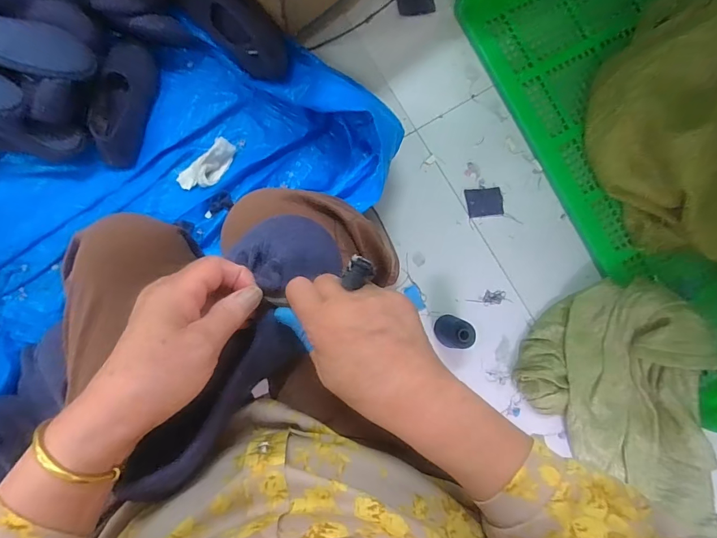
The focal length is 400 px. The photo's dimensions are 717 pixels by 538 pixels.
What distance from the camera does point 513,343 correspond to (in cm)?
85.9

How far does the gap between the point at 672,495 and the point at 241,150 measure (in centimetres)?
114.1

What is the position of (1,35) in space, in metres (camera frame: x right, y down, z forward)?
(-0.608, -0.398, 0.697)

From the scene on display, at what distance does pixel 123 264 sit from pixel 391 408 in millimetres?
274

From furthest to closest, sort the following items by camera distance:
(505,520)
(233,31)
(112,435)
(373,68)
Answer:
1. (373,68)
2. (233,31)
3. (505,520)
4. (112,435)

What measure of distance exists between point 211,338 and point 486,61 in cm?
91.0

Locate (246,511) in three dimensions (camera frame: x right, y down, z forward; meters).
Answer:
(-0.079, 0.172, 0.282)

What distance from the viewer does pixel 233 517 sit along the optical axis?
0.281 m

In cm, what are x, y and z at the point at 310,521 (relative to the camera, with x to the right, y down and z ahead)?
(-3.1, 16.4, 25.7)

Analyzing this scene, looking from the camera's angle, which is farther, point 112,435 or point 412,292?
point 412,292

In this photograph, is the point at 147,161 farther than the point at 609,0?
No

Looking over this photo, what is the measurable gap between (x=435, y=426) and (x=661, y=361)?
777mm

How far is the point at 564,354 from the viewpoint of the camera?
2.706ft

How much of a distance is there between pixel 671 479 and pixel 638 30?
37.46 inches

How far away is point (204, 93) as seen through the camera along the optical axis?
859mm

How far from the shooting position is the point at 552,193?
0.891 meters

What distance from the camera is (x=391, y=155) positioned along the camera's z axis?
2.242 ft

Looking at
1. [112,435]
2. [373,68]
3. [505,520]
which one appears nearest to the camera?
[112,435]

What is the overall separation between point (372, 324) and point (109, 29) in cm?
87.9

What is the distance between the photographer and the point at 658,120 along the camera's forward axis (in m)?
0.779

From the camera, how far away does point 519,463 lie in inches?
10.23

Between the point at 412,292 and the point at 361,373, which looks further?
the point at 412,292

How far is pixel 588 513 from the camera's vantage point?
253 millimetres
